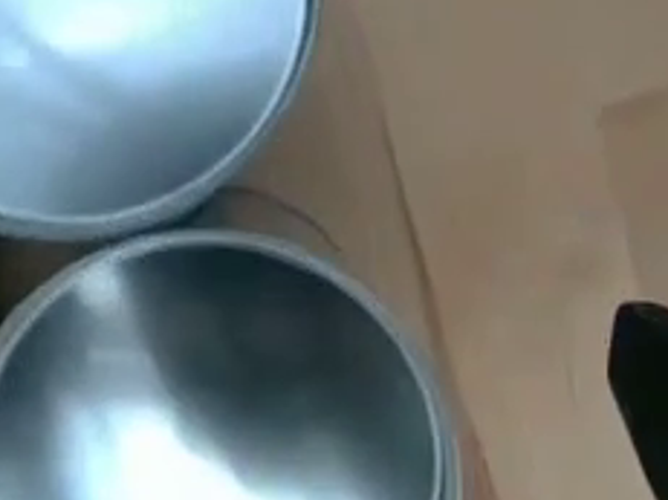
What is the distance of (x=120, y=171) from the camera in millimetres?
119

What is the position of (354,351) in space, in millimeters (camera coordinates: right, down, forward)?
(2, 14, 130)

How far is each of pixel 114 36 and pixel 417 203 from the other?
11.5cm

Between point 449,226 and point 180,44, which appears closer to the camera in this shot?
point 180,44

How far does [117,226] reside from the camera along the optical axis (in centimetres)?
12.0

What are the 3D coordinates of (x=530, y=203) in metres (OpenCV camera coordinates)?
(0.044, -0.011, 0.223)

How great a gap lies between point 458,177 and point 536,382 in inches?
2.01

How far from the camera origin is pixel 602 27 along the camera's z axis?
8.65 inches

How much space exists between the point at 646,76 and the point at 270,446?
0.451ft

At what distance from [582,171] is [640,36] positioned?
34 mm

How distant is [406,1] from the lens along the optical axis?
21.5 centimetres

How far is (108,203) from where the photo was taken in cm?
11.9

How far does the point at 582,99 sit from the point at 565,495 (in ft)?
0.303

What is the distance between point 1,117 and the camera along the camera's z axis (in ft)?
0.385

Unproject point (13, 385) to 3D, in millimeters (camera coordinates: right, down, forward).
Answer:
(-45, 19, 128)

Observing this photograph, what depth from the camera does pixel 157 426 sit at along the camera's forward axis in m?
0.131

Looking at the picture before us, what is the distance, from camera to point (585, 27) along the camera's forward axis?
0.219 meters

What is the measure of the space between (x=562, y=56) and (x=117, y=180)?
0.437ft

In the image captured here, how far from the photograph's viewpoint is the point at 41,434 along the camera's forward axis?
129 mm

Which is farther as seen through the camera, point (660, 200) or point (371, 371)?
point (660, 200)
